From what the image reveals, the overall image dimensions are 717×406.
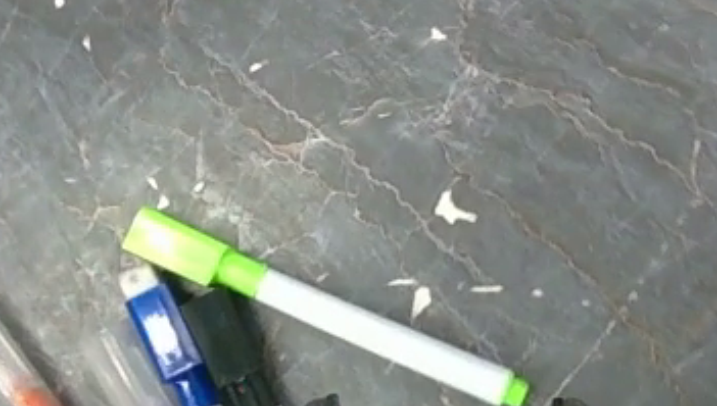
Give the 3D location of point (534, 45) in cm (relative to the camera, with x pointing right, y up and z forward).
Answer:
(4.7, 4.1, 23.5)

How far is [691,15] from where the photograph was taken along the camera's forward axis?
0.231 meters

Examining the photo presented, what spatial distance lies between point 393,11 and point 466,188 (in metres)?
0.051

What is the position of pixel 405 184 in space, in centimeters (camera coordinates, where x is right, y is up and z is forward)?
(1.3, 0.4, 23.3)

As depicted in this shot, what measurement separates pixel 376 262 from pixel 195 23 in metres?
0.079

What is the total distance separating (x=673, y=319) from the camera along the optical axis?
219 millimetres

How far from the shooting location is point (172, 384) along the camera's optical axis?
22.1 cm

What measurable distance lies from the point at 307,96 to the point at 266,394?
78 mm

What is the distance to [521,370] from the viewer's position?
22.2 centimetres

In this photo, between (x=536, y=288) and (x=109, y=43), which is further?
(x=109, y=43)

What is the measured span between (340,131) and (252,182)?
0.027 meters

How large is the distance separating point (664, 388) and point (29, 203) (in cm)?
17.3

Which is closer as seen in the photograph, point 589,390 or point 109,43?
point 589,390

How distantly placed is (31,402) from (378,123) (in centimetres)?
11.3

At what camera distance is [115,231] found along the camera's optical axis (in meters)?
0.240

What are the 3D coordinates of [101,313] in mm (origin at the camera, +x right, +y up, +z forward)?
(-66, -29, 237)

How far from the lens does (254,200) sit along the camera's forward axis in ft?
0.777

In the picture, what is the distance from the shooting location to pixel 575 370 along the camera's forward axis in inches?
8.68

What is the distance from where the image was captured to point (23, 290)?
0.241 m

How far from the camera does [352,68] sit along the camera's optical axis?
0.239 m
